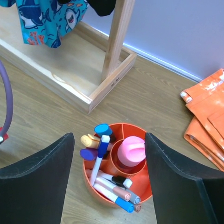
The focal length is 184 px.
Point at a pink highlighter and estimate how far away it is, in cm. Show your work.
Pixel: (132, 150)
Edge pixels: (131, 136), (131, 166)
Apparent span = 166 - 136 = 30 px
Real span ≈ 4.7 cm
Distance = focal length × real span / apparent span = 184 × 4.7 / 30 = 28.8 cm
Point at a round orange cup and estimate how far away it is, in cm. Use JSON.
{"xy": [100, 189], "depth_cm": 30.8}
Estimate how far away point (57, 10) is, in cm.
45.2
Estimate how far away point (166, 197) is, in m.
0.09
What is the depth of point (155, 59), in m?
0.62
